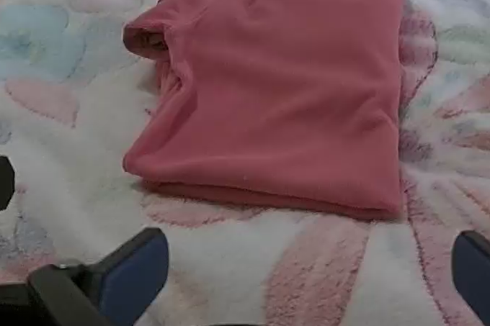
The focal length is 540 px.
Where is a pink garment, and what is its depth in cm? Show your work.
Position in the image: (278, 79)
Opposite edges: (156, 78), (402, 80)
Span in pixels = √((402 - 156)² + (80 - 78)²) = 246 px
Physical span ≈ 19.8 cm
Distance from the camera = focal length × physical span / span in pixels = 540 × 19.8 / 246 = 43.5 cm
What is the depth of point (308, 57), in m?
0.418
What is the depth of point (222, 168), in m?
0.351
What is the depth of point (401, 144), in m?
0.392
